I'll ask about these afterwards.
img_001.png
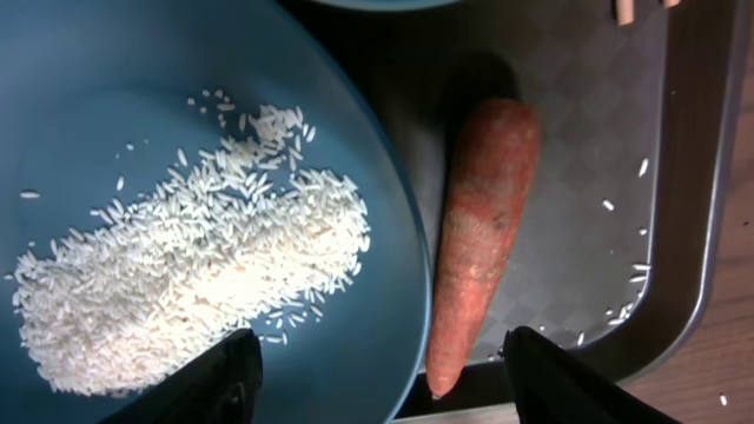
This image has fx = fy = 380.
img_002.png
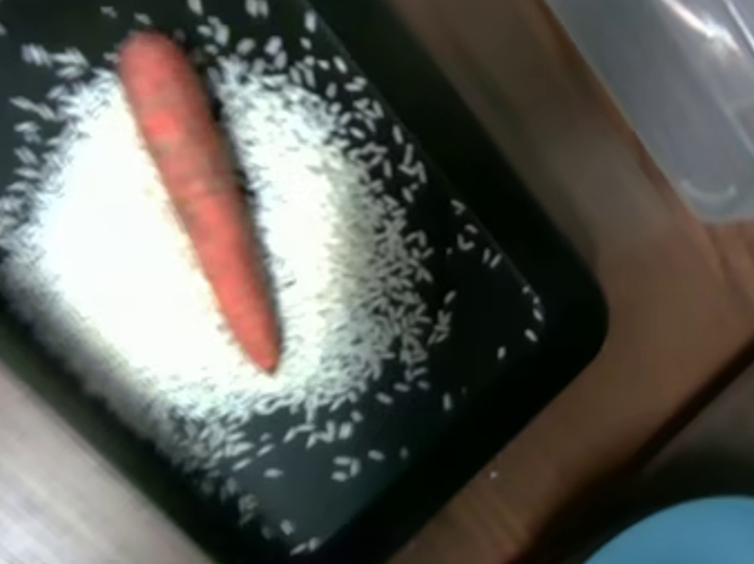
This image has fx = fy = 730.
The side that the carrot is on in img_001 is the right.
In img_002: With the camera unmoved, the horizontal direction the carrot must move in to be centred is right.
